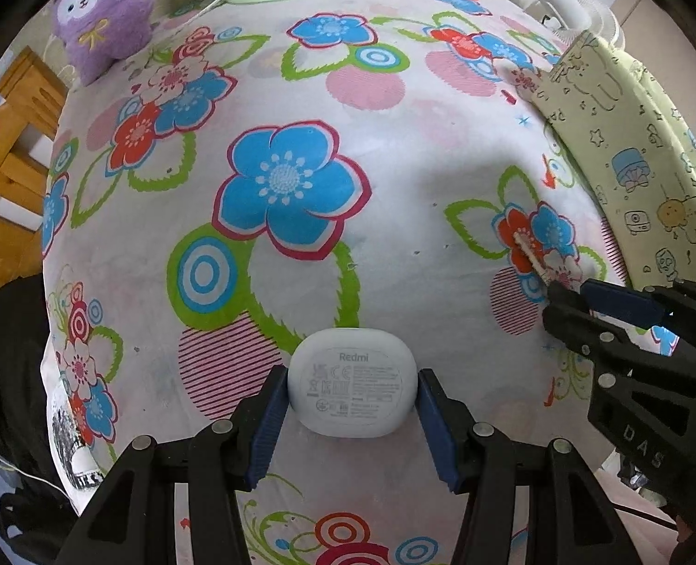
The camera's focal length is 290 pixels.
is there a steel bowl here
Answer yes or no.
no
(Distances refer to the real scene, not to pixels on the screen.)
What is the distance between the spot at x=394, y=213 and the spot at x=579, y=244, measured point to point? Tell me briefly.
5.3 inches or so.
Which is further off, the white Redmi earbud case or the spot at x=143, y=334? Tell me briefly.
The spot at x=143, y=334, I'd say.
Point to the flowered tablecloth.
x=300, y=161
